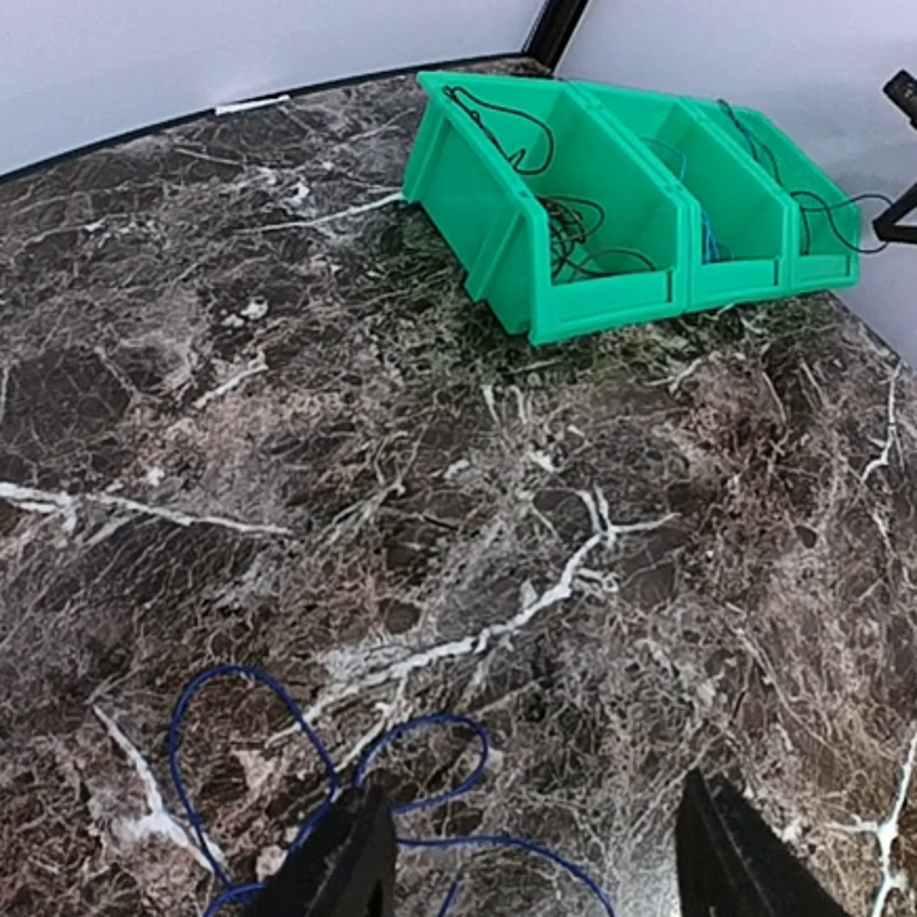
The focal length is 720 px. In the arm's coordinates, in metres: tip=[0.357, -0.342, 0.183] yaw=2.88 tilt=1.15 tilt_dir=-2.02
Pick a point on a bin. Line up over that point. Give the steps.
Bin: at (497, 242)
Where the gripper would land: (351, 882)
Gap right in the image ≈ 0.030 m
Gap up in the image ≈ 0.305 m
Image right, in the arm's axes = (cos(yaw), sin(yaw)) = (cos(2.88), sin(2.88)) = (-0.966, 0.259)
Image up, in the arm's axes = (-sin(yaw), cos(yaw)) = (-0.259, -0.966)
Move = gap right · image right + gap up · image up = 0.030 · (-0.966, 0.259) + 0.305 · (-0.259, -0.966) = (-0.108, -0.287) m
Target = tip + move = (0.357, -0.342) + (-0.108, -0.287) = (0.249, -0.629) m
Distance to move = √((-0.108)² + (-0.287)²) = 0.307 m
Lined up already (within 0.02 m)? 0.307 ≥ 0.02, so no
